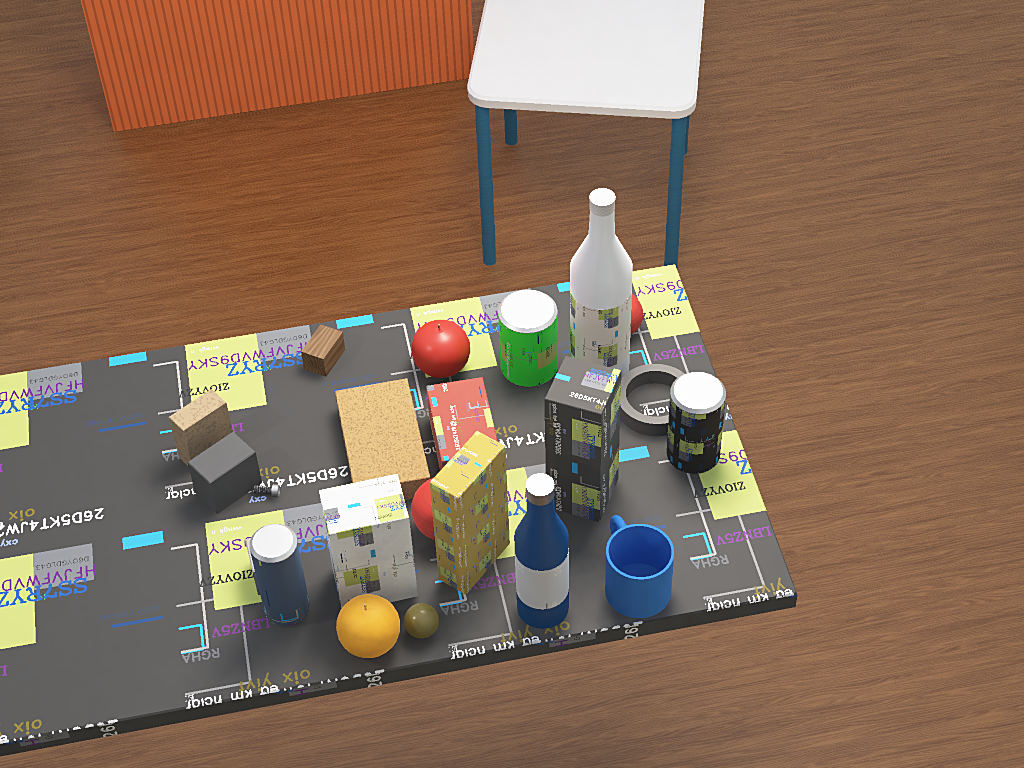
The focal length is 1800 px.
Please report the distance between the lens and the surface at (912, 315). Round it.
~3.7 m
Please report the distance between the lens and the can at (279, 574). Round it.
~2.0 m
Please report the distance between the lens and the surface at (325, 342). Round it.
~2.3 m
